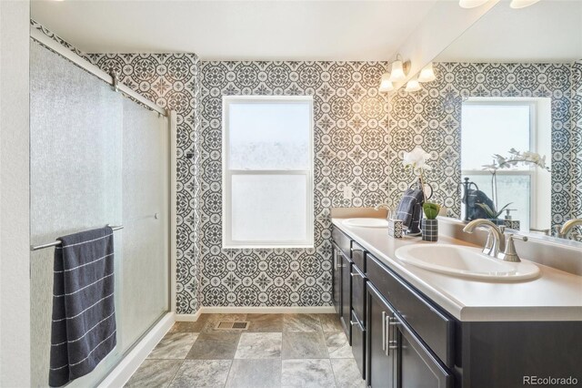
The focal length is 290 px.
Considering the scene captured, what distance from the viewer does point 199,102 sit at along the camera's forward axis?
2670 mm

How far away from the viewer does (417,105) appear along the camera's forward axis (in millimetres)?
2266

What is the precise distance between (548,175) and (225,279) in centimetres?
242

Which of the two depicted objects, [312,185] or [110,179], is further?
[312,185]

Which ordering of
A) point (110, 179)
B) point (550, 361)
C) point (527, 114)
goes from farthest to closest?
1. point (110, 179)
2. point (527, 114)
3. point (550, 361)

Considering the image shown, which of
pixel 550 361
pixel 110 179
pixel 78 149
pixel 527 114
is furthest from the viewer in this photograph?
pixel 110 179

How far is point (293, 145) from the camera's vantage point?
2.81 meters

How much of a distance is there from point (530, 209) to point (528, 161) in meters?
0.20

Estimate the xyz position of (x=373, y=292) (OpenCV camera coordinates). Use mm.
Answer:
(407, 488, 1429)

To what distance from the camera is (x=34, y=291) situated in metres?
1.18

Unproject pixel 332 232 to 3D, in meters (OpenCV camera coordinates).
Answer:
(0.38, 0.36, 2.69)

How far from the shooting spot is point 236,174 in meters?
2.80

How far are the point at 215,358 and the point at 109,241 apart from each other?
109cm

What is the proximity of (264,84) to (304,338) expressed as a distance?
2225 millimetres

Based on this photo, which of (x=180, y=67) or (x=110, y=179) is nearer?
(x=110, y=179)

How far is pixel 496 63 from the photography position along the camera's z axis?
4.54 feet

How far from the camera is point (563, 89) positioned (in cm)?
107

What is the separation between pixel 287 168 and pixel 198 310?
1.55 metres

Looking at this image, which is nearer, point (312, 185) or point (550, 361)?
point (550, 361)

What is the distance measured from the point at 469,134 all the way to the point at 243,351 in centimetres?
203

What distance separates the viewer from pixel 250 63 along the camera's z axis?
270cm

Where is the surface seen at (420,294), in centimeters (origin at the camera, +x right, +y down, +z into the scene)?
(42, 32, 93)

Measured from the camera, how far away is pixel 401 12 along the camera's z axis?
197 centimetres
